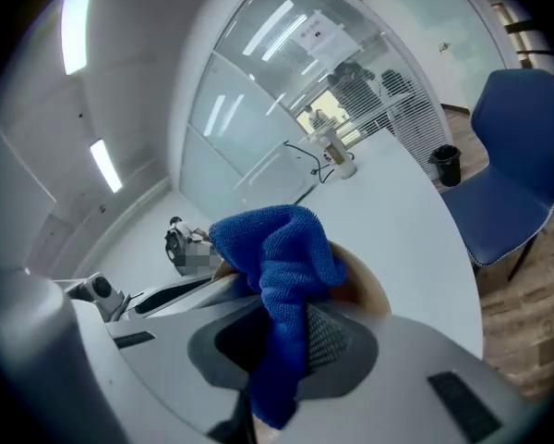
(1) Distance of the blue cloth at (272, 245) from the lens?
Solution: Around 0.090 metres.
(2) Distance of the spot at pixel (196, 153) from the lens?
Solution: Around 1.903 metres.
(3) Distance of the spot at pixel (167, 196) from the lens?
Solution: Around 2.861 metres.
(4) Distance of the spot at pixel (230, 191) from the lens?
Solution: Around 2.176 metres.
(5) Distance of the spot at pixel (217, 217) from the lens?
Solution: Around 2.974 metres.
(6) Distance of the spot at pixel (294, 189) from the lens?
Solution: Around 0.605 metres.
